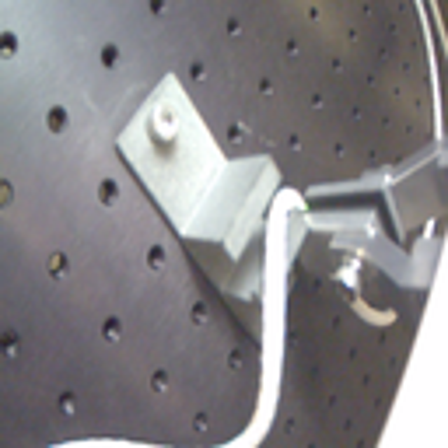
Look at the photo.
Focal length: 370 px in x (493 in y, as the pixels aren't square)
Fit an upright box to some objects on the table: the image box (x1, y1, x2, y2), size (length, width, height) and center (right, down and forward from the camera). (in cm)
1. silver metal bracket: [116, 74, 280, 340], [8.1, 3.0, 2.8], [0.3, -0.2, 12.9] cm

